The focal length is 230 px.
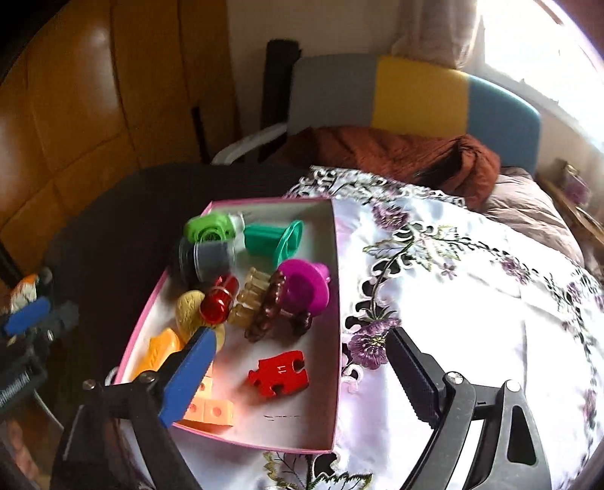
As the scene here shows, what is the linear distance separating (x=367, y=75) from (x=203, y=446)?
1093 millimetres

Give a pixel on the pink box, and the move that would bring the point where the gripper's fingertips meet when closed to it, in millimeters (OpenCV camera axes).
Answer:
(336, 301), offset (31, -3, 75)

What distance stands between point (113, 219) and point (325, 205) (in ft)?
1.58

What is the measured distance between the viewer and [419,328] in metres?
0.20

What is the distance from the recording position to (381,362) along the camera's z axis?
18.1 cm

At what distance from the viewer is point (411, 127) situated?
0.70 metres

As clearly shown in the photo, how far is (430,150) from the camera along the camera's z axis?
565 mm

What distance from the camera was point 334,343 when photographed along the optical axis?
0.624 feet

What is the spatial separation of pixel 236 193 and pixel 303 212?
0.16 m

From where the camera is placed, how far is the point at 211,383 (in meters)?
0.17

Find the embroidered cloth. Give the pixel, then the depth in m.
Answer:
(471, 301), 0.222 m

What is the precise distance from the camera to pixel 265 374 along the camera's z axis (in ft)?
0.54

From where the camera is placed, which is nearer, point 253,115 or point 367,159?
point 367,159

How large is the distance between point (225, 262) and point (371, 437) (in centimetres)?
20.8

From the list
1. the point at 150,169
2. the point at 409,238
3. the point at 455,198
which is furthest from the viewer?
the point at 150,169

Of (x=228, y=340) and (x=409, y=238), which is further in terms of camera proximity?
(x=409, y=238)

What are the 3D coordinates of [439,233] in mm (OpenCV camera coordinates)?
(213, -48, 309)

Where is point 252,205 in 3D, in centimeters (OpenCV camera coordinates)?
(-7.0, -8.7, 32.9)

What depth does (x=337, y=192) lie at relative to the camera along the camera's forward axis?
385mm

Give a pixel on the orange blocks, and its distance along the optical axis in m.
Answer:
[212,409], 0.139 m
